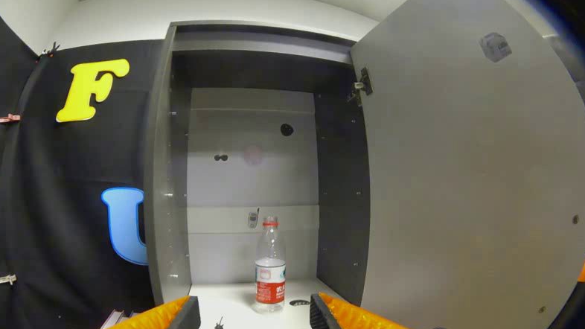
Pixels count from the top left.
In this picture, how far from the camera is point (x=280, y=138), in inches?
25.2 in.

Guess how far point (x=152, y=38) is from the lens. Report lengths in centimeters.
75.8 cm.

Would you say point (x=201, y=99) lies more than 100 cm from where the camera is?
No.

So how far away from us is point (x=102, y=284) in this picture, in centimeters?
51.1 cm.

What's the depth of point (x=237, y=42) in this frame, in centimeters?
37.1 cm.

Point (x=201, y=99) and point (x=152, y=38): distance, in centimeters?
56.3 cm.

